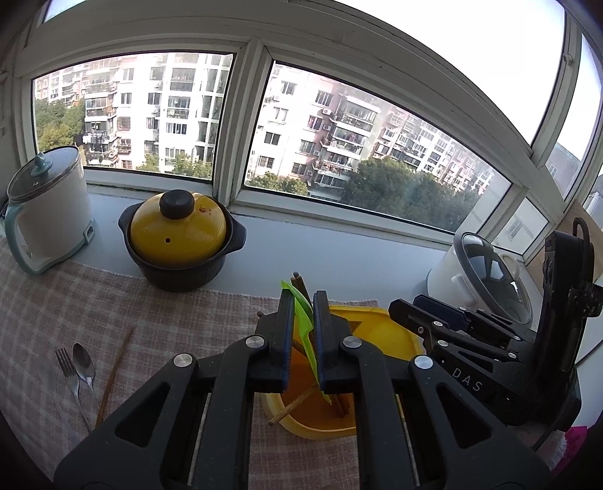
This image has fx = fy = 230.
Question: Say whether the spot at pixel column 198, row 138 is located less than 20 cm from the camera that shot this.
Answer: Nope

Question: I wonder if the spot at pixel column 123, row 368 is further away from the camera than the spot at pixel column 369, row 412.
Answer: Yep

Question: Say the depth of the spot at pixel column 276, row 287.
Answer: 36.8 cm

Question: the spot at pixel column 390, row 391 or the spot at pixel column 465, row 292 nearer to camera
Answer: The spot at pixel column 390, row 391

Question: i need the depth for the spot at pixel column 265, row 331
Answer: 8.7 cm

